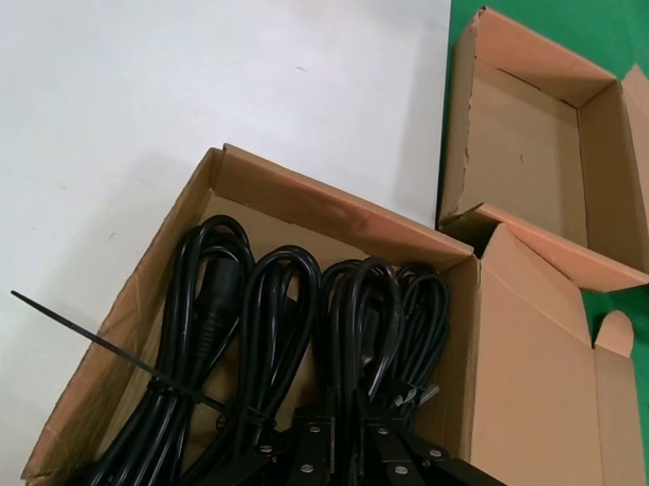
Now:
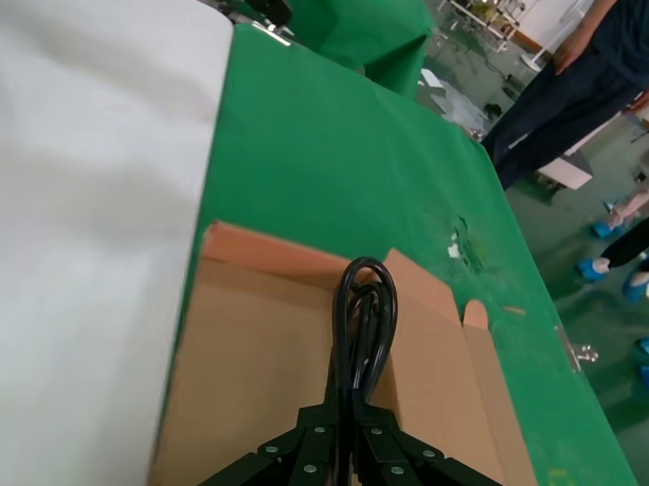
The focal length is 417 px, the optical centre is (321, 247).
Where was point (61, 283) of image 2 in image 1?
[361, 45]
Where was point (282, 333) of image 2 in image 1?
[522, 124]
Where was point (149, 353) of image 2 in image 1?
[427, 111]
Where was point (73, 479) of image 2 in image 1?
[390, 179]
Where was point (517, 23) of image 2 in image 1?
out of view
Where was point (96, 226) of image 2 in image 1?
[377, 6]
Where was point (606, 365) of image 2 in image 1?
out of view
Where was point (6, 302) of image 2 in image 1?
[329, 50]
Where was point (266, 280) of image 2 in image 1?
[507, 79]
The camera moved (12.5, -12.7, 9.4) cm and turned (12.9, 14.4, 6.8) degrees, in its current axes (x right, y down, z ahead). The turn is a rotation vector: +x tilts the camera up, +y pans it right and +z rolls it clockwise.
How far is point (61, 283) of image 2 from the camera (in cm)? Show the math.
Same point in image 1: (361, 45)
Lens distortion: small
Without the rotation = (361, 45) rotated by (-12.9, -14.4, -6.8) degrees = (239, 152)
Disparity in x = 239 - 61 = 178 px
Pixels from centre = 239 - 321 = -82 px
Depth = (focal length * move right - pixels from centre * move ahead) / disparity = (417 * 12.5 - (-82) * 9.4) / 178 = (5212.5 - (-770.8)) / 178 = 5983.3 / 178 = 33.6 cm
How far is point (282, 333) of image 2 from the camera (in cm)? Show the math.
Same point in image 1: (522, 124)
Lens distortion: small
Without the rotation = (522, 124) rotated by (-12.9, -14.4, -6.8) degrees = (391, 213)
Disparity in y = 213 - 333 = -120 px
Pixels from centre = 213 - 247 = -34 px
Depth = (focal length * move down - pixels from centre * move ahead) / disparity = (417 * (-12.7) - (-34) * 9.4) / (-120) = (-5295.9 - (-319.6)) / (-120) = -4976.3 / (-120) = 41.5 cm
